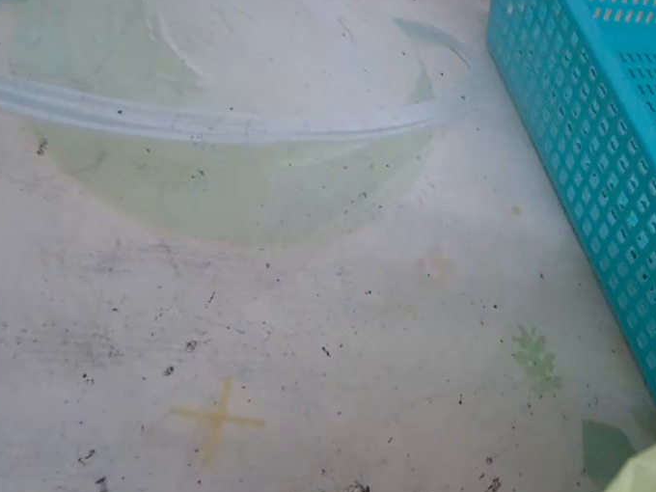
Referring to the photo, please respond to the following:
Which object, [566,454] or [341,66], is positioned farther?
[341,66]

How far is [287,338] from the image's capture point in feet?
0.961

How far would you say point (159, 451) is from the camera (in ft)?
0.864

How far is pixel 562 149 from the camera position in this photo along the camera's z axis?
0.331 meters

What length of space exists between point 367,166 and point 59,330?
14.7cm

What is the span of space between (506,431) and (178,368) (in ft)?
0.445

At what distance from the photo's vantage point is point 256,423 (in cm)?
27.3

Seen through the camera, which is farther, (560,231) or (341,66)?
(341,66)

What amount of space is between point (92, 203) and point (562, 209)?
0.752 feet

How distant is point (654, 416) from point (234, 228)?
8.56 inches

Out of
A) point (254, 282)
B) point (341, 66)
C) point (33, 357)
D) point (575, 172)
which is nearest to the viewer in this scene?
point (33, 357)

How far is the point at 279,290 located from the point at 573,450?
0.148m

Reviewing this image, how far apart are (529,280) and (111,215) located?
7.46 inches

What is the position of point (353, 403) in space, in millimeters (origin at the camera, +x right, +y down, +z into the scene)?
(13, 61, 282)

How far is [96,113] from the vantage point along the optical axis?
0.334 m

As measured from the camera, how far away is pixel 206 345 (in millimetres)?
286

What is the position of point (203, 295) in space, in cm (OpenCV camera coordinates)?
(-4.6, 1.9, 29.7)

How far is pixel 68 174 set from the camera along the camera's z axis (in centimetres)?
31.6

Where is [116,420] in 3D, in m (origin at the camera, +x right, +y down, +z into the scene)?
(-0.069, 0.058, 0.268)

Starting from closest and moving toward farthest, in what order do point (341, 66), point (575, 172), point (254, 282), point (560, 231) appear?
point (254, 282), point (575, 172), point (560, 231), point (341, 66)

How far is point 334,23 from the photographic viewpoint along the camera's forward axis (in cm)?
39.7

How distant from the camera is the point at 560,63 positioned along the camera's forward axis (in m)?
0.310

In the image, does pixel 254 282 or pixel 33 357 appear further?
pixel 254 282
